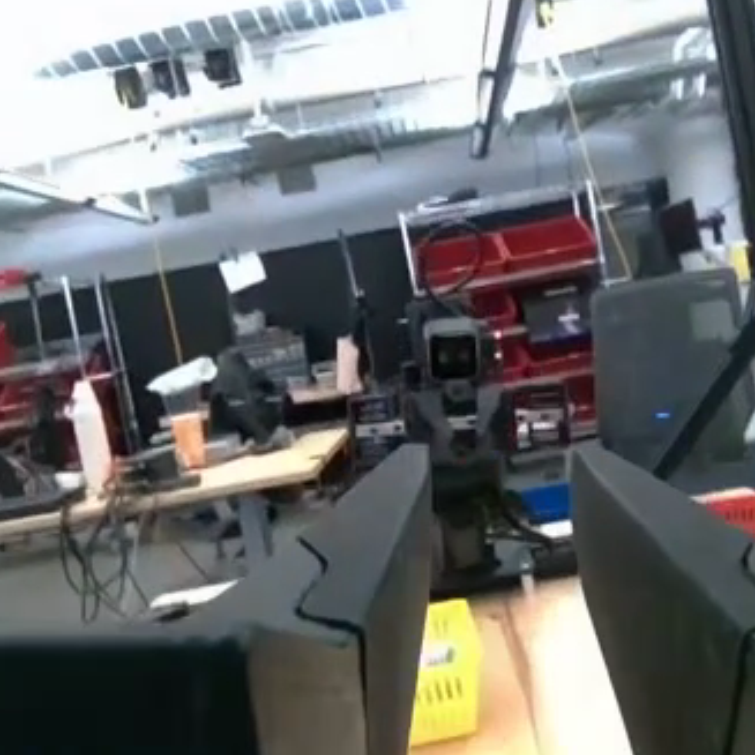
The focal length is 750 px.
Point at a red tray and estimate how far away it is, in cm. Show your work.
Location: (550, 243)
Endpoints: (507, 251), (591, 235)
Size in the image = sqrt((591 - 507)^2 + (251 - 235)^2) = 86 px
Physical size ≈ 51.3 cm
Distance from the camera = focal length * physical size / size in the image = 750 * 51.3 / 86 = 447.4 cm
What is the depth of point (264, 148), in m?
4.69
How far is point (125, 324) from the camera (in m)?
4.57
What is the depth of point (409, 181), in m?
4.66
